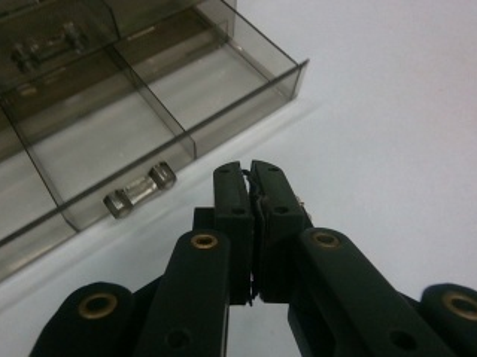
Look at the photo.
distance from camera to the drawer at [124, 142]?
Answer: 18.6cm
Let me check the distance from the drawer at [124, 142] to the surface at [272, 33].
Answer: 13.5cm
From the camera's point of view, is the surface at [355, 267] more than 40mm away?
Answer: yes
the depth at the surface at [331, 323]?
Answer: 5.7cm
